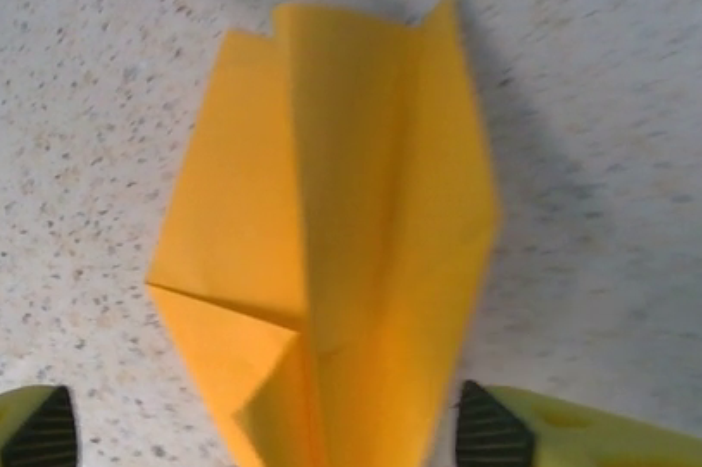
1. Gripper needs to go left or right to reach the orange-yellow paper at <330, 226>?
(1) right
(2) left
1
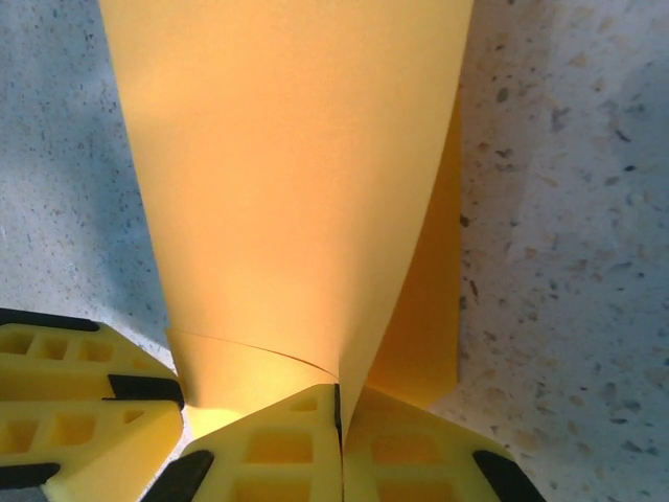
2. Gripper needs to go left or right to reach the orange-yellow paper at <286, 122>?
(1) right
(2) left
2
